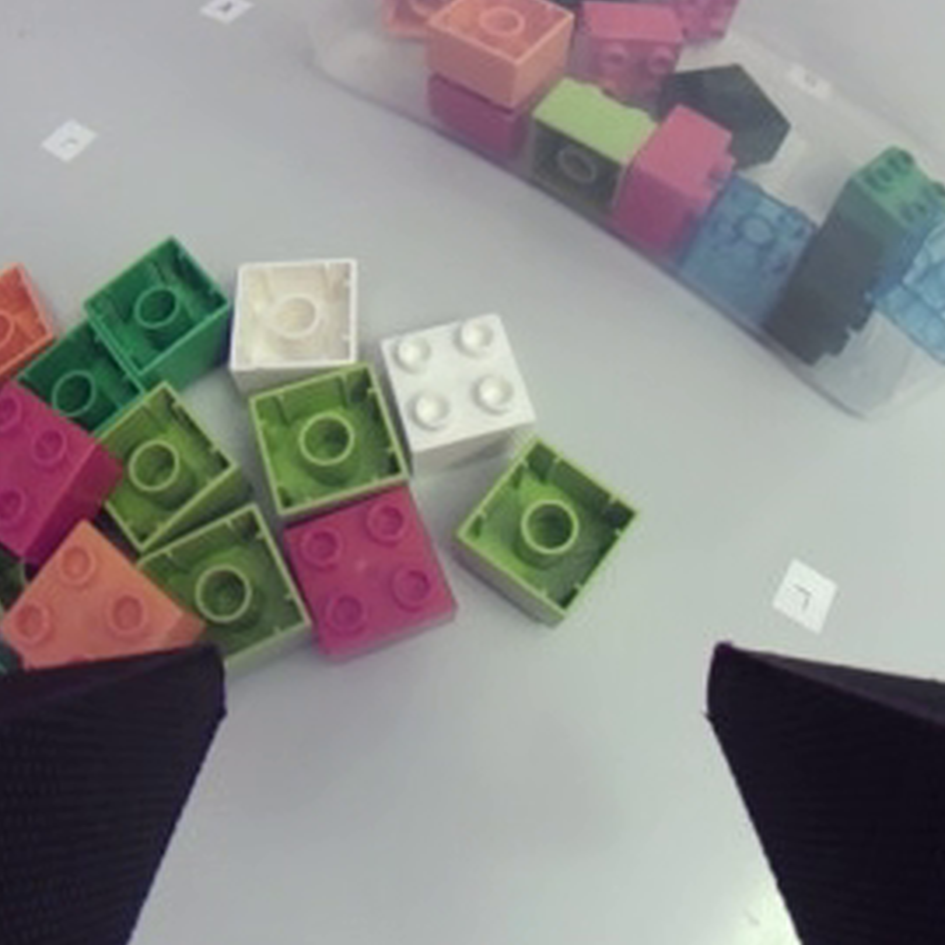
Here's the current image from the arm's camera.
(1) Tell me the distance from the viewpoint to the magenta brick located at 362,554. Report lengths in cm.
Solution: 17.8 centimeters
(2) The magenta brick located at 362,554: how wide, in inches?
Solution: 1.2 inches
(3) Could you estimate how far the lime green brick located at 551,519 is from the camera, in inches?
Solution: 7.5 inches
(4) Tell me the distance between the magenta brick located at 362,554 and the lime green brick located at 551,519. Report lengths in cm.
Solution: 4.6 centimeters
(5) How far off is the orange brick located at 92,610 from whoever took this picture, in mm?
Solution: 147 millimeters
